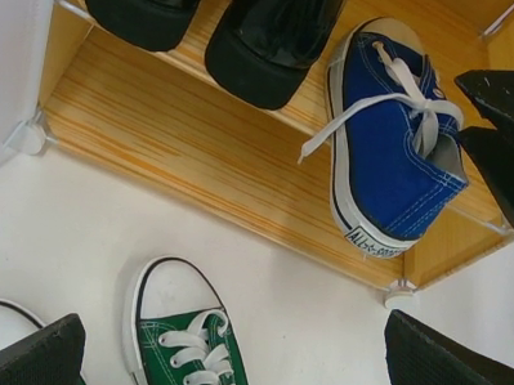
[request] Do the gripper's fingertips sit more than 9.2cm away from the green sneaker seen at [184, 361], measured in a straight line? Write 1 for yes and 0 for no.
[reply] 1
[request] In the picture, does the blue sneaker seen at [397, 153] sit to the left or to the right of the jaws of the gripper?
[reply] right
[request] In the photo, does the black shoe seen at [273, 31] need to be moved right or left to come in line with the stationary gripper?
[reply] left
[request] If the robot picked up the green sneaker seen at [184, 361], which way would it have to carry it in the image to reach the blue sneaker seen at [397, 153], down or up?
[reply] up
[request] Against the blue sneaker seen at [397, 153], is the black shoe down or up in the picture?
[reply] up
